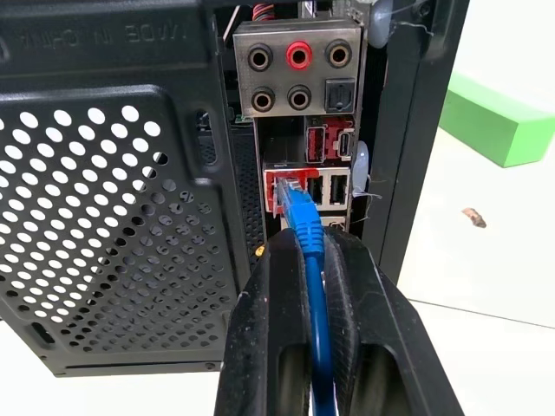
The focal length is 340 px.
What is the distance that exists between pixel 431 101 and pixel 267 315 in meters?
0.082

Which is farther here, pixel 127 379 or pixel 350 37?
pixel 127 379

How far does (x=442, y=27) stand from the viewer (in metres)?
0.089

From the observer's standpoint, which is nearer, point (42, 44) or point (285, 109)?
point (42, 44)

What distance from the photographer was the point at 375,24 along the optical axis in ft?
0.301

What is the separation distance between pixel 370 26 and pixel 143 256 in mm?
114

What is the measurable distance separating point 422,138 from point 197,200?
0.257 feet

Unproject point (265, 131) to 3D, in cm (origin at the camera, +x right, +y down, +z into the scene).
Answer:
(-0.3, -2.9, 12.7)

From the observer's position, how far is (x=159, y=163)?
110 mm

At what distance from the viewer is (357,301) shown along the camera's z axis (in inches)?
2.53

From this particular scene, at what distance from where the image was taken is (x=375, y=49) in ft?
0.326

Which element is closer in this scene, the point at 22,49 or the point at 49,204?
the point at 22,49

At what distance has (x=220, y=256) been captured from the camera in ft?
0.457

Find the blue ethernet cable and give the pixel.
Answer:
[305,227]

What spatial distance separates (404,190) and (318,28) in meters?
0.063

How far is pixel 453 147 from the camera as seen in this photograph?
389 mm

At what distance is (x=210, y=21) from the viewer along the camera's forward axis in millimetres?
87

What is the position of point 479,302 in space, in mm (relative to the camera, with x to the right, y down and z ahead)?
(136, 63, 223)
